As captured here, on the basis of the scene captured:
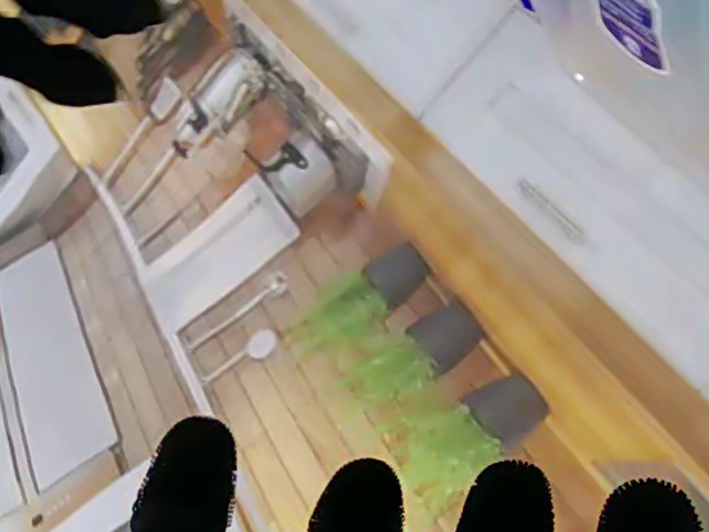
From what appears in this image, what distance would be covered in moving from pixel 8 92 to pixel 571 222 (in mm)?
853

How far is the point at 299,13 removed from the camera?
0.815 metres

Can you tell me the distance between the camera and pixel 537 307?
572 millimetres

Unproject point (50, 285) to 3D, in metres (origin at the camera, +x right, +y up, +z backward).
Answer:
(-0.378, -0.024, -0.839)

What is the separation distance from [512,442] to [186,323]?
353 mm

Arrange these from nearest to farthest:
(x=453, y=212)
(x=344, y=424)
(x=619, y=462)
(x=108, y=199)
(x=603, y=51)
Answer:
(x=603, y=51) → (x=619, y=462) → (x=344, y=424) → (x=453, y=212) → (x=108, y=199)

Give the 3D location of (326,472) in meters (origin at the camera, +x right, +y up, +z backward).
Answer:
(-0.024, -0.170, -0.563)

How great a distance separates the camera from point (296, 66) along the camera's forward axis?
2.607 feet

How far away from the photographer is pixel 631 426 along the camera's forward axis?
0.500m

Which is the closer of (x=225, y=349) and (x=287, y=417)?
(x=287, y=417)

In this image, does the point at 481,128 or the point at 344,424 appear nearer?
the point at 344,424

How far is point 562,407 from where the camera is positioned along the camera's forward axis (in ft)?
1.722

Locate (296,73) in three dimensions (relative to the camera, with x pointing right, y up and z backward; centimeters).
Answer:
(-6.6, 20.8, -79.1)

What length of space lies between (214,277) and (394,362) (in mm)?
234

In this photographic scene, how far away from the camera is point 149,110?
2.865 ft

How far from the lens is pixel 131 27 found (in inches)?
10.66

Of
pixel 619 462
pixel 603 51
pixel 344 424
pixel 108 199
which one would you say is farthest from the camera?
pixel 108 199

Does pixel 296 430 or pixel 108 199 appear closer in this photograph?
pixel 296 430

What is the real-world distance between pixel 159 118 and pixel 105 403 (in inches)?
14.24

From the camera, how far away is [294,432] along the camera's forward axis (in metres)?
0.594

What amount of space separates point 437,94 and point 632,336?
300mm

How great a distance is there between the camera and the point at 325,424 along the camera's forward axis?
23.14 inches

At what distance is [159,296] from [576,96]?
448mm
